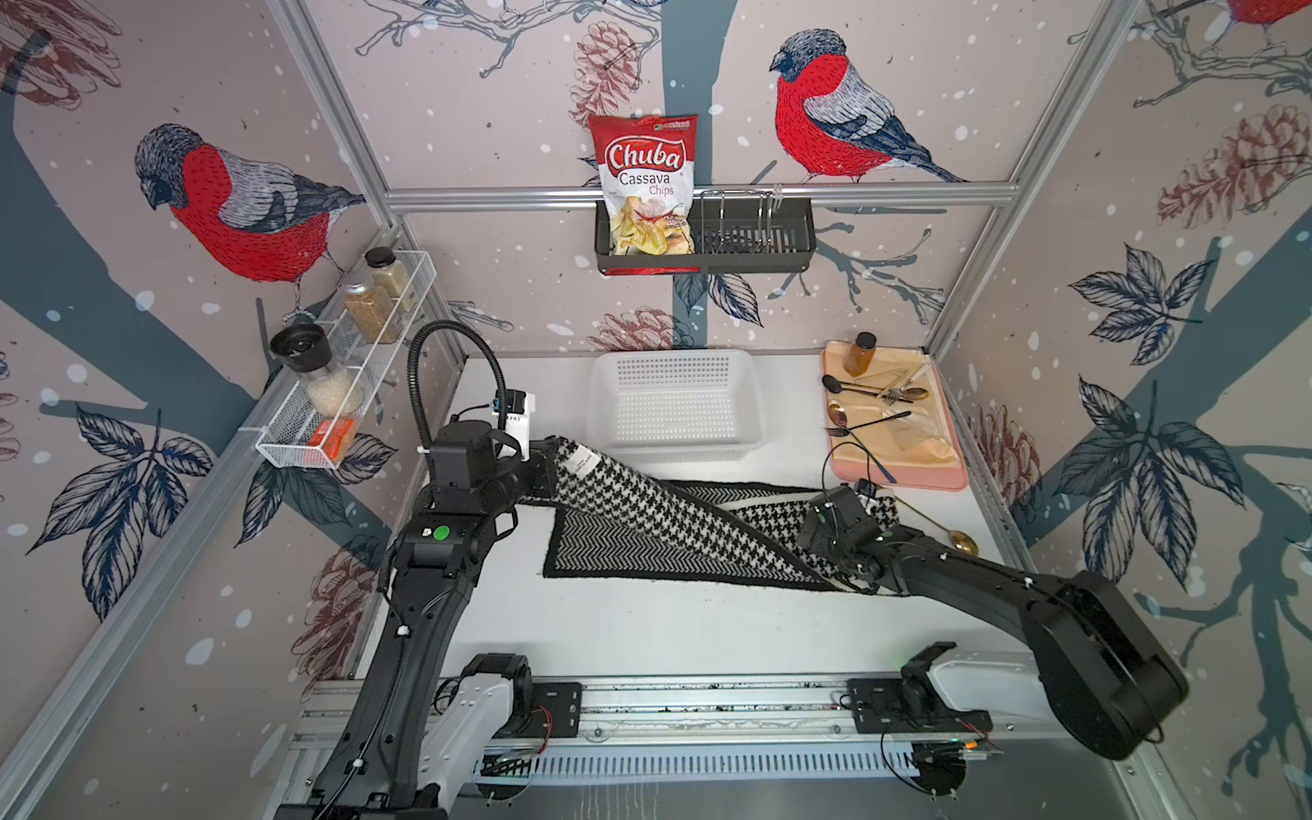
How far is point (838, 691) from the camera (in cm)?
78.0
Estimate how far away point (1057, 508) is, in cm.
88.6
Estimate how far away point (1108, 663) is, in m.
0.423
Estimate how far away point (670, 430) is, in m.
1.079
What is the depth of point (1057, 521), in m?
0.886
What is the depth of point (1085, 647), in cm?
42.9
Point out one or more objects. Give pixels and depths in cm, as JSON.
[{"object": "copper spoon on tray", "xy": [836, 413], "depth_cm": 108.1}, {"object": "amber bottle on tray", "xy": [858, 358], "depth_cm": 114.6}, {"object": "beige cutting board", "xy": [896, 410], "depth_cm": 111.3}, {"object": "iridescent spoon on tray", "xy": [911, 391], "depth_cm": 113.3}, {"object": "black spoon on tray", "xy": [830, 383], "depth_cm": 115.0}]
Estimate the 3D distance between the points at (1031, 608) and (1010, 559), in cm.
55.5
